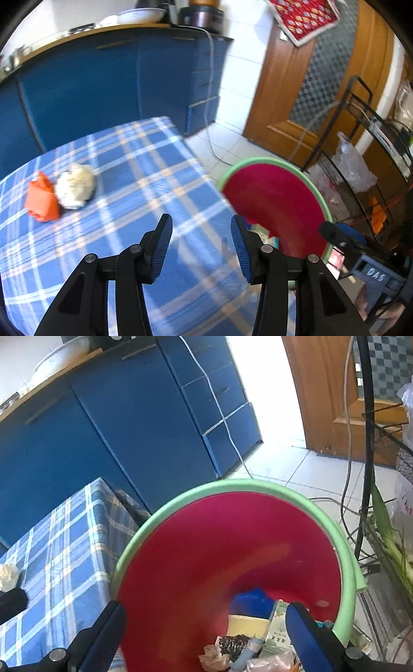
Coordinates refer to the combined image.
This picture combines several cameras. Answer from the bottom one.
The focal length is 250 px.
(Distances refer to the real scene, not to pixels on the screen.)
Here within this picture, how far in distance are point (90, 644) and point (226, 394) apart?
118.0 centimetres

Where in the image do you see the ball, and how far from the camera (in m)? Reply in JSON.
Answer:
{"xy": [4, 574], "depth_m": 0.254}

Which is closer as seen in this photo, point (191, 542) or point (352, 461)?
point (191, 542)

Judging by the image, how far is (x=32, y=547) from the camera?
13.40 inches

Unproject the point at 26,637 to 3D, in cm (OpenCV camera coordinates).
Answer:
(-21.0, 14.3, 19.1)

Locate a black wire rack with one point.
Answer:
[367, 375]

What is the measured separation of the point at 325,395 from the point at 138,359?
29.25 inches

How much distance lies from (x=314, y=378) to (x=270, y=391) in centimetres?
28.2

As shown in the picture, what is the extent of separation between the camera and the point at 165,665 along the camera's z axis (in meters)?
0.251

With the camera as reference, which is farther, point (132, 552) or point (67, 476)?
point (67, 476)

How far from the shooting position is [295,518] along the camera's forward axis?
24.0cm

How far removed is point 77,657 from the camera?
0.205 ft

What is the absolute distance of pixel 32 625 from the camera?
0.202 meters

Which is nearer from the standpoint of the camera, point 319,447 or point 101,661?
point 101,661

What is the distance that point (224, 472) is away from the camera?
120.5 cm

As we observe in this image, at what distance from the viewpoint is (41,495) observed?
62.2 cm

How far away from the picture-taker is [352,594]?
13.7 centimetres

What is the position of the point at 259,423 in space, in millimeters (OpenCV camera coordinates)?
(289, -456, 1292)

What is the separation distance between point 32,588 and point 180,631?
0.222 metres
